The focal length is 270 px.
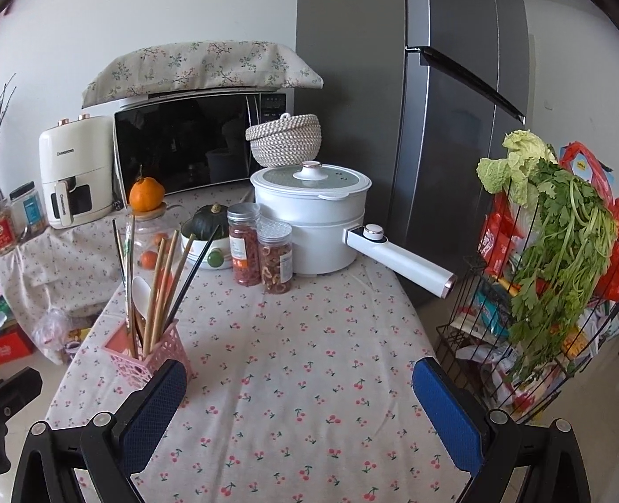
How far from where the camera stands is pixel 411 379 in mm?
327

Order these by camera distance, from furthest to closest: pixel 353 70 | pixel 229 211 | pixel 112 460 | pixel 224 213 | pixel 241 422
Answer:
pixel 353 70 → pixel 224 213 → pixel 229 211 → pixel 241 422 → pixel 112 460

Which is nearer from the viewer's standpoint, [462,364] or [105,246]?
[462,364]

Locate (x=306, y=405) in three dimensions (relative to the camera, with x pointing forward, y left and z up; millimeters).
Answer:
(295, 3, -189)

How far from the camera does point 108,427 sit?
0.166ft

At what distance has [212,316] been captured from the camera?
424 mm

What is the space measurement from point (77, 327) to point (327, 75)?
1.08 meters

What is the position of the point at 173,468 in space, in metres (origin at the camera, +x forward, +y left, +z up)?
(0.198, 0.152, -0.234)

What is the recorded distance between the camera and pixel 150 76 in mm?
435

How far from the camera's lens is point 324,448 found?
0.24m

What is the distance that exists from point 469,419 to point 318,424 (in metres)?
0.26

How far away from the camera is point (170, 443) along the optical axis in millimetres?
225

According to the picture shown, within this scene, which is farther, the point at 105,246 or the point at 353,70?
the point at 353,70

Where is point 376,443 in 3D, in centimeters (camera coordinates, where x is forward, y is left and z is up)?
(24.6, -8.0, -21.7)

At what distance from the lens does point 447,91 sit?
51.6 centimetres

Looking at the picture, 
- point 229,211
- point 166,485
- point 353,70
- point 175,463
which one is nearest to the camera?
point 166,485

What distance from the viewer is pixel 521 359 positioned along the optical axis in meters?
0.26

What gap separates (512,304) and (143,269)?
2.187 feet

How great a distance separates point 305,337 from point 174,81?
61.3 centimetres

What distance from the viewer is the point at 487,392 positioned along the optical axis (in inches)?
15.05

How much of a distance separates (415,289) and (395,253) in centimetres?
48.0

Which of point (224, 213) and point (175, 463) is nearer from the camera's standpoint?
point (175, 463)

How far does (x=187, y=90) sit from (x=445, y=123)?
62.6 centimetres
